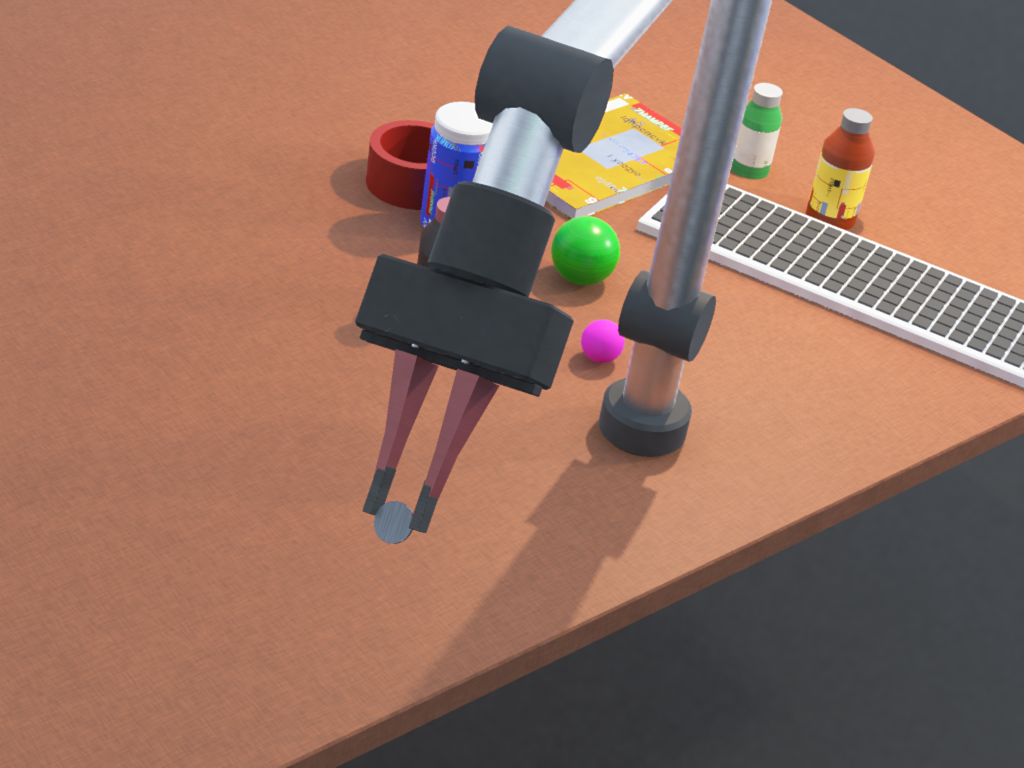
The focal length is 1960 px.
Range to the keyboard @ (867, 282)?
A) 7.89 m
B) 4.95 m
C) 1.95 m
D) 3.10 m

C)

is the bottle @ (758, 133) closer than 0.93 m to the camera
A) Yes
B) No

B)

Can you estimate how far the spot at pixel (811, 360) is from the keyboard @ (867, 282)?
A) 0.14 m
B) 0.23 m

A)

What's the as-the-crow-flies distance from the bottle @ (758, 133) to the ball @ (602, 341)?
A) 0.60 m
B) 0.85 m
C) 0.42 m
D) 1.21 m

C)

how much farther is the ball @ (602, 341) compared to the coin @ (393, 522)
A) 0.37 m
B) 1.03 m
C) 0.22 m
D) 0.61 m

D)

